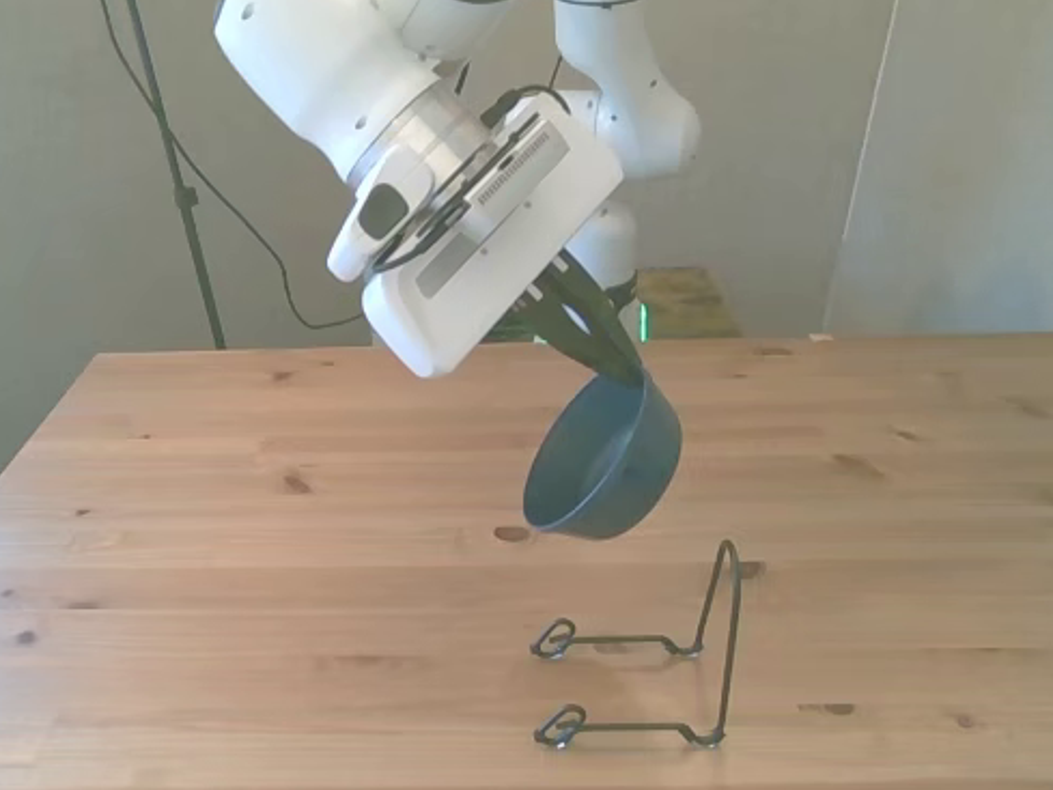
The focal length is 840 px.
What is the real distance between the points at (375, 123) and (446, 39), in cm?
8.6
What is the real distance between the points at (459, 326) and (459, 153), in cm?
10.0
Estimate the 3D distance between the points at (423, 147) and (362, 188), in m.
0.047
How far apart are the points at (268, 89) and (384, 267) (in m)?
0.127
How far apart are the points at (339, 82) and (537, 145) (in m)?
0.134
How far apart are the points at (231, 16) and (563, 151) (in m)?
0.215
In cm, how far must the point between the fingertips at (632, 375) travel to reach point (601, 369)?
2.1
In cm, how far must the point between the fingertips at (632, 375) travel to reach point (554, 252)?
9.7
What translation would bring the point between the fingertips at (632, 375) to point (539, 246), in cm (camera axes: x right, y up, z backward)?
-6.4, 8.0, 3.2
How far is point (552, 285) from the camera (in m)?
0.540
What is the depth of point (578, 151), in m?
0.550
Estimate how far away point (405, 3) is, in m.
0.504
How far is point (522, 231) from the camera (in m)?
0.529
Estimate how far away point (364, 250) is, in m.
0.479
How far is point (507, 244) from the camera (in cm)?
52.4
